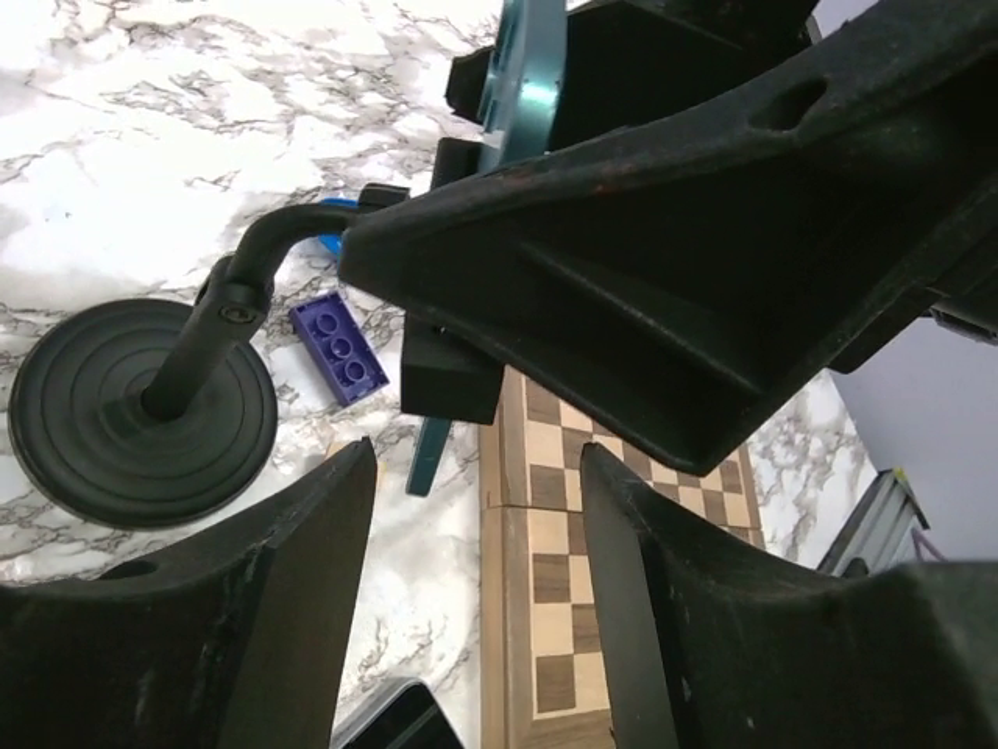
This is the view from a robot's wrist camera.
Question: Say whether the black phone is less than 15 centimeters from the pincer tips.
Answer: no

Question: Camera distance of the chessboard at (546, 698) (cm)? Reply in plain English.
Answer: It's about 35.6 centimeters away.

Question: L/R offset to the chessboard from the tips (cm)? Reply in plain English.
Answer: About 3.2 centimeters to the right.

